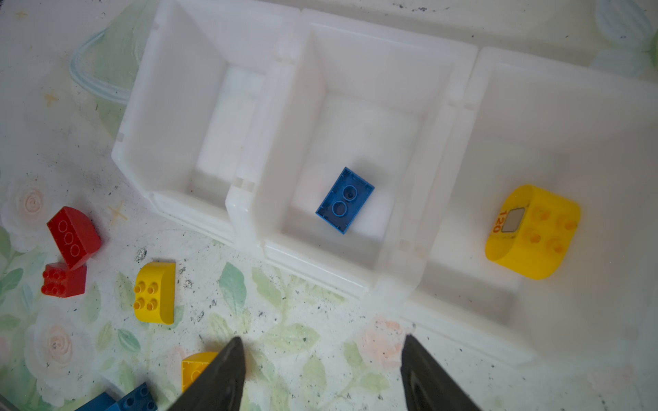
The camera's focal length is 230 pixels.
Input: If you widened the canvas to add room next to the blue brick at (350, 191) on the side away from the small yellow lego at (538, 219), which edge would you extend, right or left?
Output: Left
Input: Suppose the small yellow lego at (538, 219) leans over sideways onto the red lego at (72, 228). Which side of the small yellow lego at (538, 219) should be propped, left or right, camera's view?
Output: Left
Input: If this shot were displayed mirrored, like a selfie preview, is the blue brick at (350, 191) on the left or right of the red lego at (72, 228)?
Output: Left
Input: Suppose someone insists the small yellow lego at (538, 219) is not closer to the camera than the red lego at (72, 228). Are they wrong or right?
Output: Wrong
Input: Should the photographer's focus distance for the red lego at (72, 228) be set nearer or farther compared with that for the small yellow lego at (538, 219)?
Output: Farther
